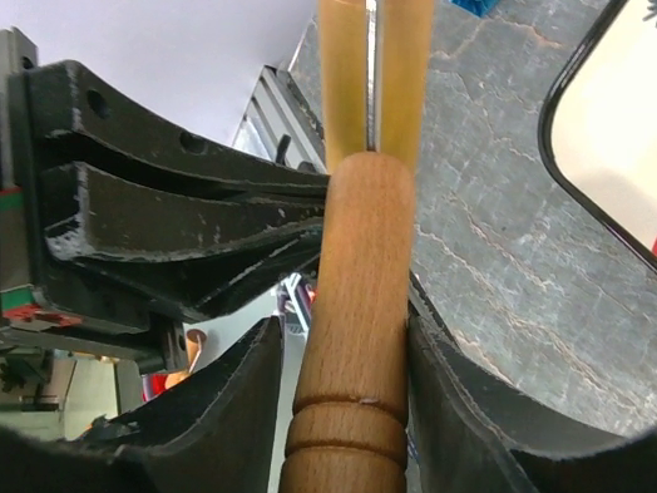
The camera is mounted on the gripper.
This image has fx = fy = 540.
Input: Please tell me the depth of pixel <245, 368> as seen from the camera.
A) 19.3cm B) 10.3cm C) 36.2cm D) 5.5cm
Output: B
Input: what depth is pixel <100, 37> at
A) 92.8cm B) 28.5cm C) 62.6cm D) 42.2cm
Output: C
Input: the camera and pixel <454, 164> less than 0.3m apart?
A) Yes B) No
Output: B
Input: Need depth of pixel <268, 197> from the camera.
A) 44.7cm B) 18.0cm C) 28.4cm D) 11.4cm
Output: B
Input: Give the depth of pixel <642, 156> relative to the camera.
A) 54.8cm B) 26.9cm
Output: B
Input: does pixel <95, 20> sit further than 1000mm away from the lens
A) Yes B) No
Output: B
